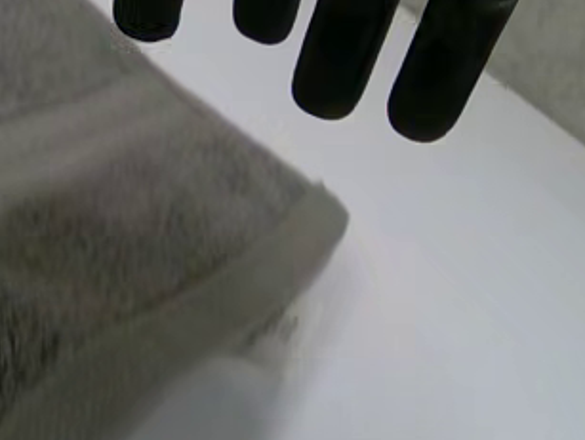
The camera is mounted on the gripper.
[INFO] depth reading for the point at <524, 206>: 46.5 centimeters.
[INFO] the point at <2, 319> distance from viewpoint: 19.3 centimeters.
[INFO] depth order the point at <117, 98> vs the point at <166, 330> - farther: The point at <117, 98>.
[INFO] distance between the point at <2, 319> and the point at <117, 98>: 13.1 centimeters.
[INFO] sensor-to-point at <193, 119> distance: 31.9 centimeters.
